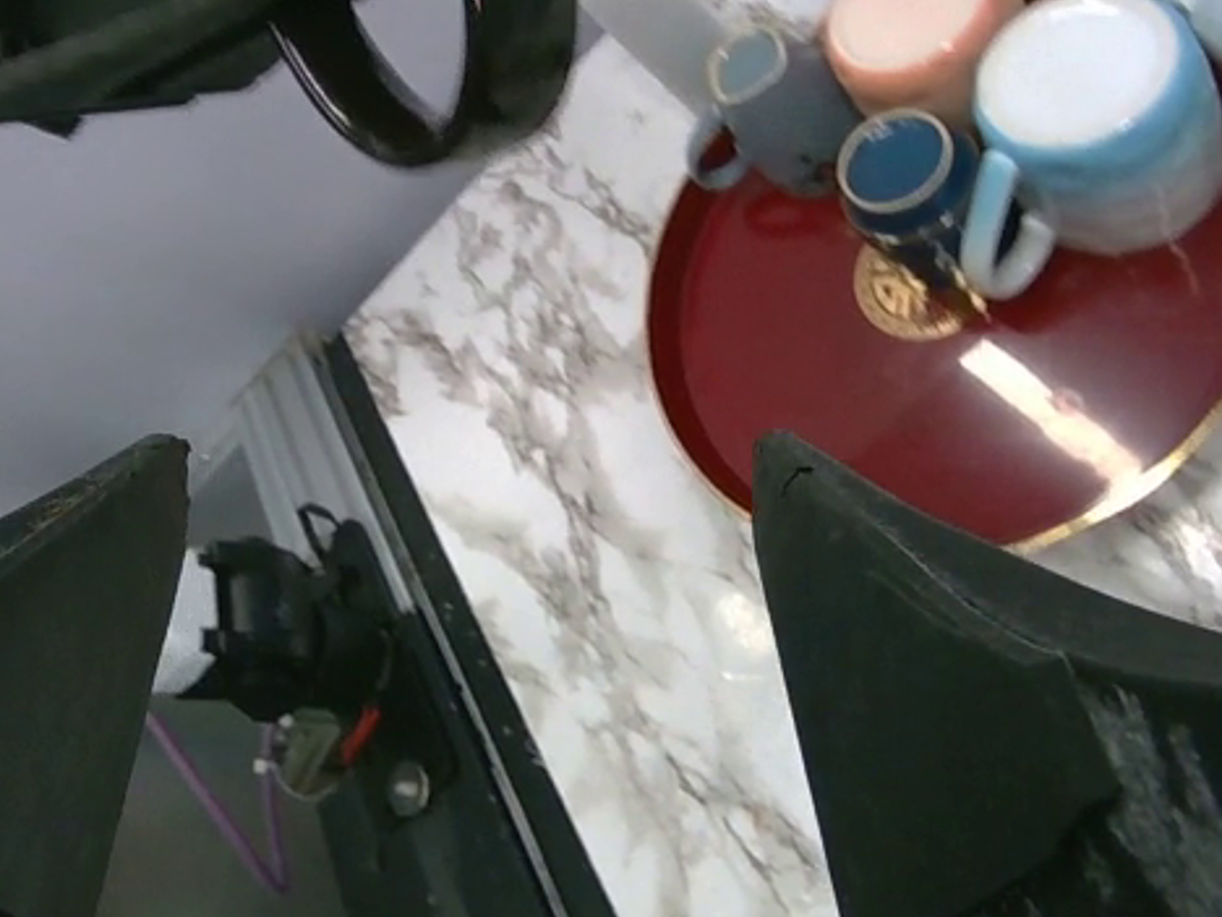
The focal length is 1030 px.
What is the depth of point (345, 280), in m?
0.835
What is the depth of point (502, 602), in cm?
61.4
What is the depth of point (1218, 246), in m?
0.432
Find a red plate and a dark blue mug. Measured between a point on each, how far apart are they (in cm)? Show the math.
Red plate: pixel (1019, 419), depth ≈ 45.8 cm
Dark blue mug: pixel (904, 163), depth ≈ 45.1 cm
Offset across the image ≈ 12.6 cm
Depth offset = 45.8 - 45.1 = 0.7 cm
Distance = √(offset across the image² + depth offset²) = √(12.6² + 0.7²) = 12.6 cm
